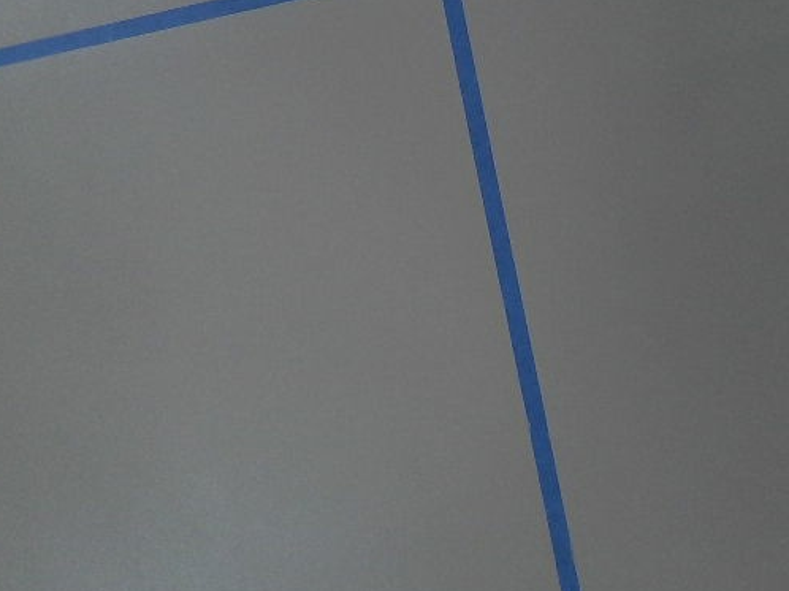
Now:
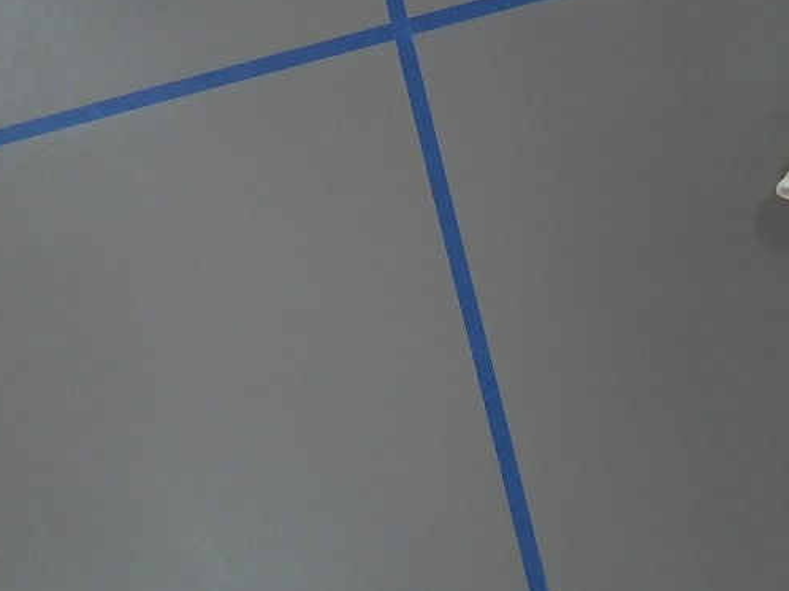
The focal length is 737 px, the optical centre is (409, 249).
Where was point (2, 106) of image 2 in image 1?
[8, 24]
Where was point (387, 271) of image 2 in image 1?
[417, 218]
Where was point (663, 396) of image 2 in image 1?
[704, 362]
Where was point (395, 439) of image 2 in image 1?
[418, 396]
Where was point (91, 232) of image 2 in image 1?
[100, 163]
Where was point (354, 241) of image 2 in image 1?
[382, 184]
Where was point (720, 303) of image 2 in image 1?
[770, 266]
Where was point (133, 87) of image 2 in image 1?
[151, 9]
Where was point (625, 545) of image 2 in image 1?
[655, 516]
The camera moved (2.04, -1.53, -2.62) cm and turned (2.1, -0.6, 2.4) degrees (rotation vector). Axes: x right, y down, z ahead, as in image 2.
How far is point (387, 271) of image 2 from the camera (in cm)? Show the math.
Same point in image 1: (417, 218)
Lens distortion: small
With the camera's turn undone = (417, 218) rotated by (-2.1, 0.6, -2.4) degrees = (424, 245)
Disparity in x = 424 - 387 = 37 px
Pixels from centre = 424 - 409 = 15 px
Depth = (focal length * move right - pixels from centre * move ahead) / disparity = (737 * 2.04 - 15 * (-2.62)) / 37 = (1503.48 - (-39.3)) / 37 = 1542.78 / 37 = 41.7 cm
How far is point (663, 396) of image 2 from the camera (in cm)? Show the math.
Same point in image 1: (704, 362)
Lens distortion: small
With the camera's turn undone = (704, 362) rotated by (-2.1, 0.6, -2.4) degrees = (720, 378)
Disparity in x = 720 - 663 = 57 px
Pixels from centre = 720 - 409 = 311 px
Depth = (focal length * move right - pixels from centre * move ahead) / disparity = (737 * 2.04 - 311 * (-2.62)) / 57 = (1503.48 - (-814.82)) / 57 = 2318.3 / 57 = 40.7 cm
